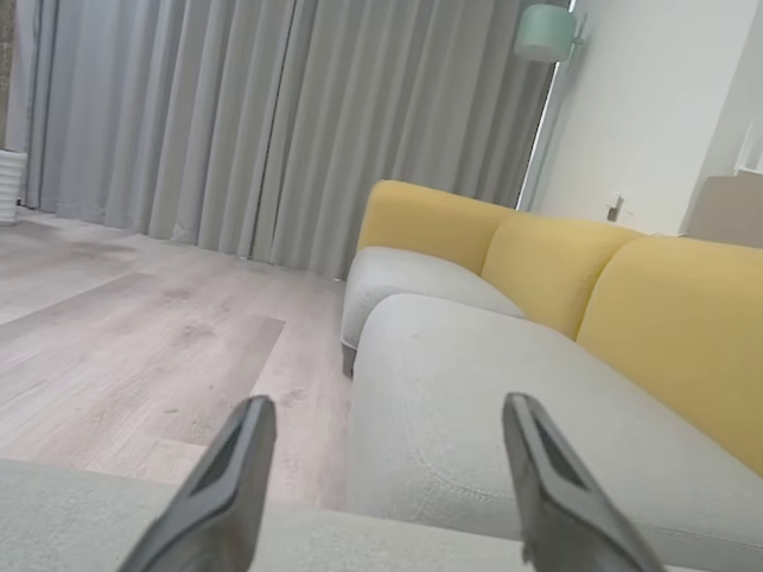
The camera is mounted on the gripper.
The real width of the teal lamp at (x=551, y=40) is roughly 0.32 meters.
The range from the camera to the plant is 2.63 meters.
